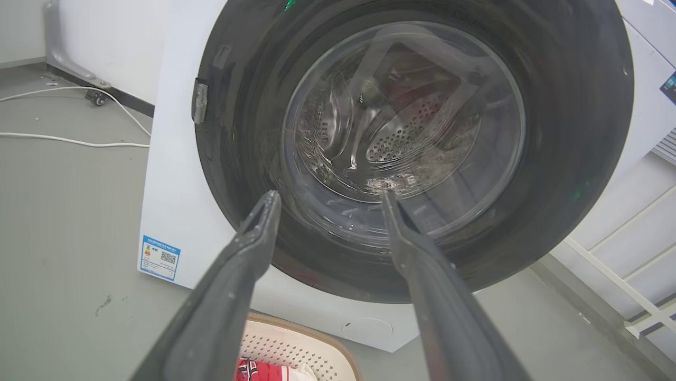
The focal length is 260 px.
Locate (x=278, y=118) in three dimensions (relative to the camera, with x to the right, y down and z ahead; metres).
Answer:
(-0.072, -0.078, 0.319)

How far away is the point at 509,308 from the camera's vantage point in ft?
3.128

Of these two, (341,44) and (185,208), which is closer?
(341,44)

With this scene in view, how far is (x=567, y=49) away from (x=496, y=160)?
0.457 ft

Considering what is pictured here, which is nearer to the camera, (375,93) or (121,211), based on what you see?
(375,93)

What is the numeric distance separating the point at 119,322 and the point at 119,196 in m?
0.335

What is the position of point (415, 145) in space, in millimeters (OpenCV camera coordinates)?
(115, -55, 385)

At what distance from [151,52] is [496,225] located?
3.258ft

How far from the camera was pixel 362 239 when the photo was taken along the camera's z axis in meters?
0.418

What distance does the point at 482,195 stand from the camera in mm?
357

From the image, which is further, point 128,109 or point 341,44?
point 128,109

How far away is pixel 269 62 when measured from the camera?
0.268m

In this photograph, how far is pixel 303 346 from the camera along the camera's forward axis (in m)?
0.458

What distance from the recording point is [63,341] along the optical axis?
392mm

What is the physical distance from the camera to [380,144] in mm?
386

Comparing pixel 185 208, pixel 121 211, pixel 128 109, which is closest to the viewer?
pixel 185 208

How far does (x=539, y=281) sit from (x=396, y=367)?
39.42 inches

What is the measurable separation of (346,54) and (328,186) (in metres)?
0.197

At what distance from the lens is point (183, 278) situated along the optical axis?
505 mm

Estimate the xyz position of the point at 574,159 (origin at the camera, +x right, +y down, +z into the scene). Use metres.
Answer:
(0.279, -0.028, 0.296)

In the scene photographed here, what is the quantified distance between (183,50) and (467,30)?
30.1cm

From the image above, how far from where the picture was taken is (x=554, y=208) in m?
0.330

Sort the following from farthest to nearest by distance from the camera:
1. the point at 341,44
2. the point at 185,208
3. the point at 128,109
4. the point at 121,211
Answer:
the point at 128,109 > the point at 121,211 > the point at 185,208 > the point at 341,44
